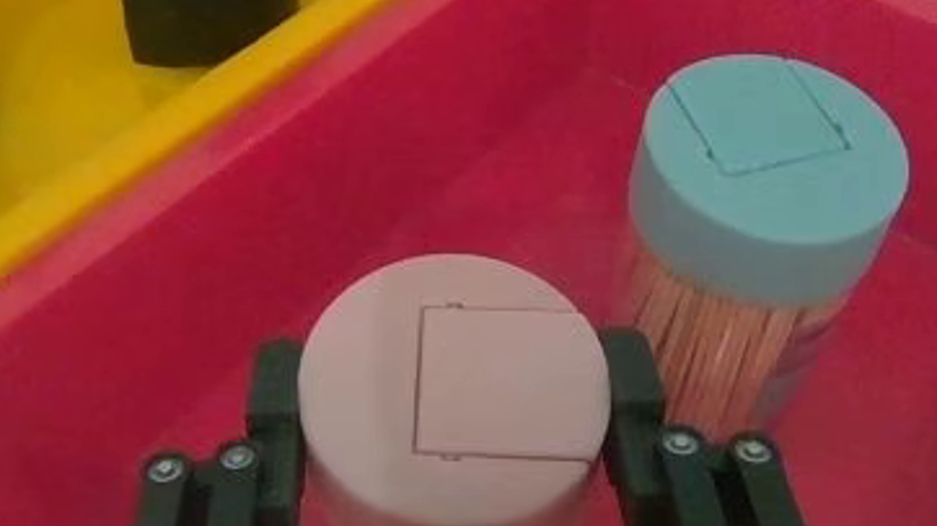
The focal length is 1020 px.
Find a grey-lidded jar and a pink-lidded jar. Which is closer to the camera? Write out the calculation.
Grey-lidded jar: at (767, 164), depth ~ 18.7 cm
Pink-lidded jar: at (443, 387), depth ~ 15.3 cm
Comparison: 15.3 < 18.7
Closer to the camera: pink-lidded jar
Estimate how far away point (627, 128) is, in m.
0.297
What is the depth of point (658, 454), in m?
0.141
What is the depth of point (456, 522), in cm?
14.2
